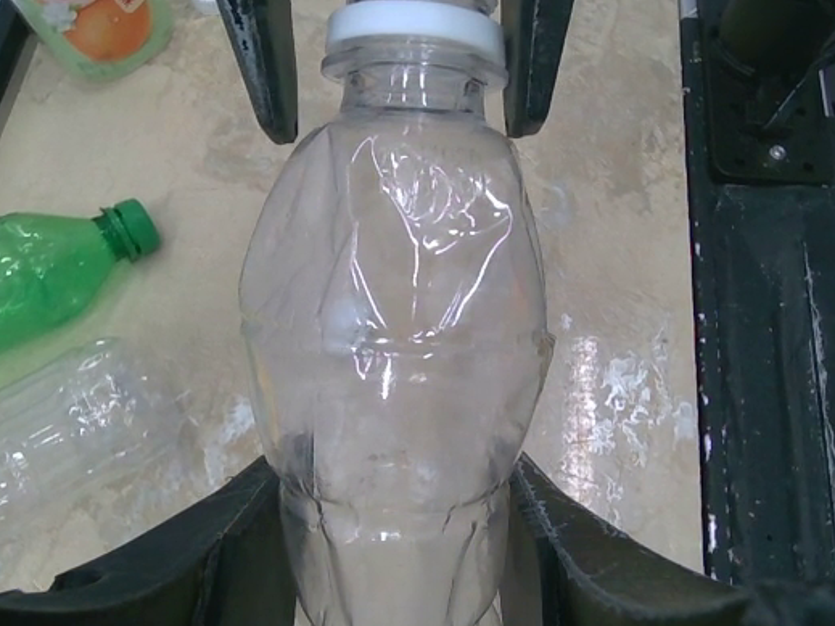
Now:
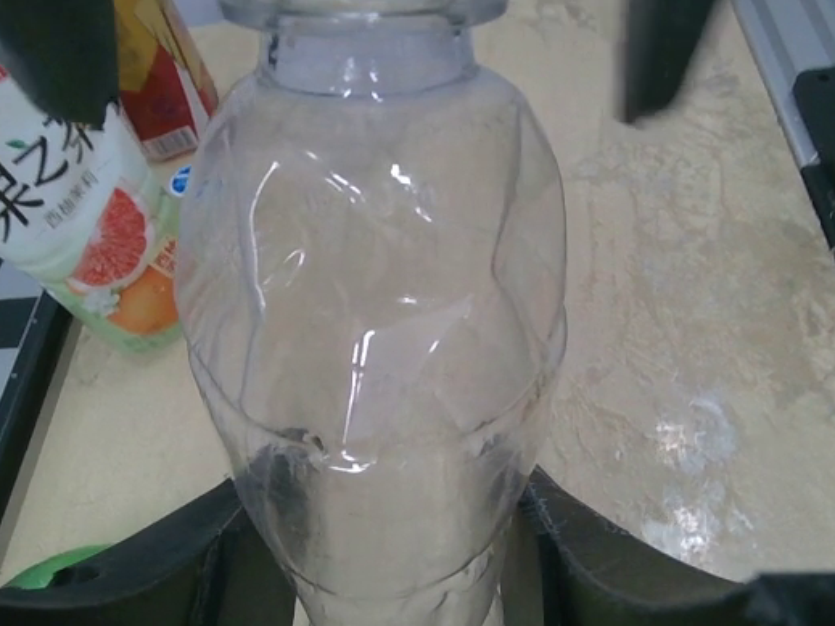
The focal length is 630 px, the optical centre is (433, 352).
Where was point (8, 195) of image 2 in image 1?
out of view
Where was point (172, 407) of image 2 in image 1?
[118, 132]
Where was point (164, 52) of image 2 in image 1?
out of view
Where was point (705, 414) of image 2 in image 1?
[552, 196]
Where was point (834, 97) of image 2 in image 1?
out of view
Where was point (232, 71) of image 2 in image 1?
out of view
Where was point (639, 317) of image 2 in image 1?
hidden
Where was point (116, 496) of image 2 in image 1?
[64, 195]
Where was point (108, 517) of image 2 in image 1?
[57, 210]
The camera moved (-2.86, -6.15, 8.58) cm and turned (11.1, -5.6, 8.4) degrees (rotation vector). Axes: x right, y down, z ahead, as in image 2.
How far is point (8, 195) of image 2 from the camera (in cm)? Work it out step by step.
In image 1: out of view, so can't triangulate
Depth by eye ≈ 25.6 cm
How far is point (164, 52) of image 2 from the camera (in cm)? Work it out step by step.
In image 1: out of view, so can't triangulate
Depth by eye ≈ 38.3 cm
